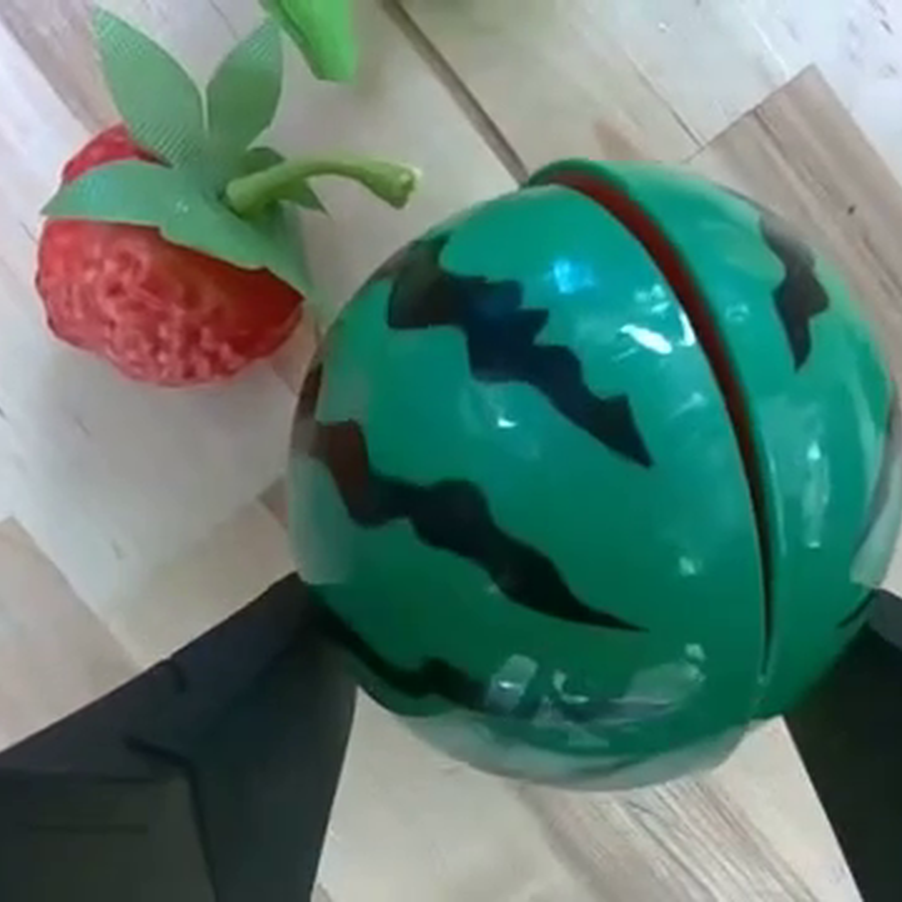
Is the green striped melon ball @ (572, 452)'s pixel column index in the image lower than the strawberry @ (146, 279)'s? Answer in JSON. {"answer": "no"}
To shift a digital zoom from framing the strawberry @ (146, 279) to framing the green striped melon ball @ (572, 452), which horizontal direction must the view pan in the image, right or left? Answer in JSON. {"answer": "right"}
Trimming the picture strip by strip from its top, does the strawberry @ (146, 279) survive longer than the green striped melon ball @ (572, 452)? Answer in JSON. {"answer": "no"}
